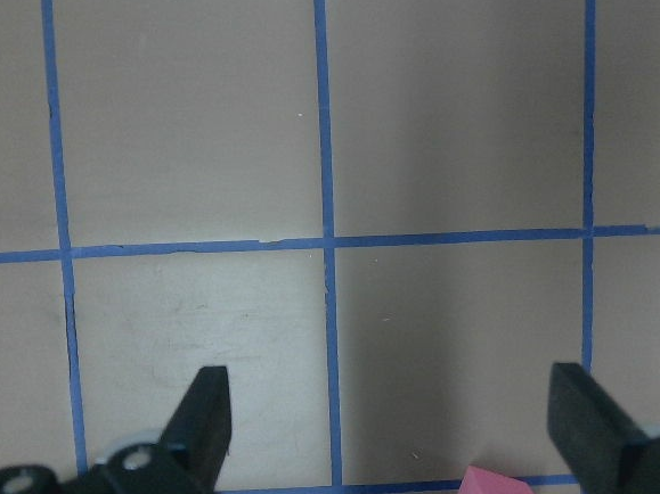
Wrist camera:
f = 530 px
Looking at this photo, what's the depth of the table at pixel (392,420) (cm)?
49.9
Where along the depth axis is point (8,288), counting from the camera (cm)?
49.3
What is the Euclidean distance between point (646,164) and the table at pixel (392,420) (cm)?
33.3
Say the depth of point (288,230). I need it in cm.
48.5
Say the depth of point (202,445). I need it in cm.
11.9
